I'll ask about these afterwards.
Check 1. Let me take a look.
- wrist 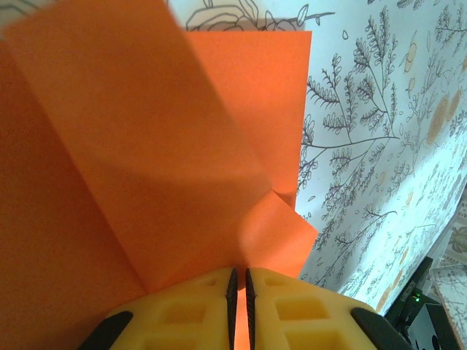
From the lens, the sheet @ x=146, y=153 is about 2.3 inches away.
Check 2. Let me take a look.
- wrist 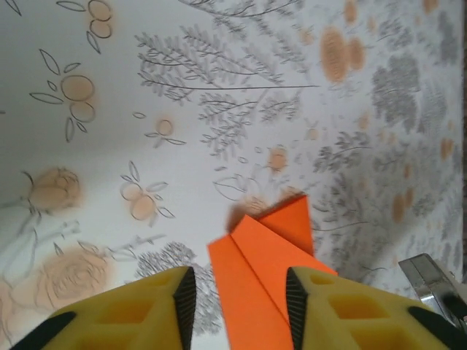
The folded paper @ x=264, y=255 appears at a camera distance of 7.5 inches.
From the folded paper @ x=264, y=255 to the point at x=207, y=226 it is 1.9 inches.
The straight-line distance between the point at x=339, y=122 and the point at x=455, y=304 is 6.4 inches.
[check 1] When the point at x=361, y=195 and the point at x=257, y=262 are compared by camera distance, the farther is the point at x=361, y=195.
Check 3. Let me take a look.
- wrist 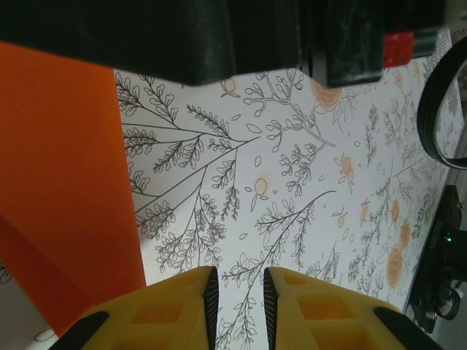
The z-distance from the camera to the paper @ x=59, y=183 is 3.6 inches.
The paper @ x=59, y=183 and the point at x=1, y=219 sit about 0.7 inches from each other.
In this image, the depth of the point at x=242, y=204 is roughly 5.7 inches.
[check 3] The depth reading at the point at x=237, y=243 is 5.6 inches.
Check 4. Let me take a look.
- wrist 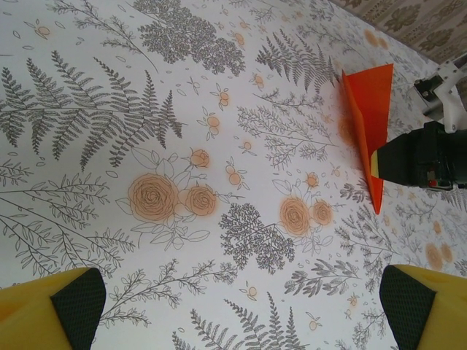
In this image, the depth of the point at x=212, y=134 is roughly 10.9 inches.
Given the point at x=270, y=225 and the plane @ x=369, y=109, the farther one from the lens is the plane @ x=369, y=109.
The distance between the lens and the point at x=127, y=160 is 8.9 inches.
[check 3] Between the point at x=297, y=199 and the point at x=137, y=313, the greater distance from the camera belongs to the point at x=297, y=199.
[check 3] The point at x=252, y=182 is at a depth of 5.9 inches.
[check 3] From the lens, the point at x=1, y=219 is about 3.2 inches away.
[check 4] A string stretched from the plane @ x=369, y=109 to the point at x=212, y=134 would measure 9.6 inches.
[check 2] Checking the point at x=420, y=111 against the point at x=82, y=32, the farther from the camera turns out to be the point at x=420, y=111.
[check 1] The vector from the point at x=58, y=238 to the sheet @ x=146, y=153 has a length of 0.9 inches.
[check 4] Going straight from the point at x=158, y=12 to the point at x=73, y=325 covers 12.0 inches.
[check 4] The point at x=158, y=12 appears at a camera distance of 11.6 inches.
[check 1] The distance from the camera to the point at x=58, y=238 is 2.0 inches.
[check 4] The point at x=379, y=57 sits 21.0 inches from the camera.
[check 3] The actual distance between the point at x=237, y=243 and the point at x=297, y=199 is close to 2.1 inches.
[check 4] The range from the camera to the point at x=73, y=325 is 3.1 inches.
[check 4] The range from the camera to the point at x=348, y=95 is 16.4 inches.
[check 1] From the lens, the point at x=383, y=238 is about 8.8 inches away.
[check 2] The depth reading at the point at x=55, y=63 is 4.6 inches.
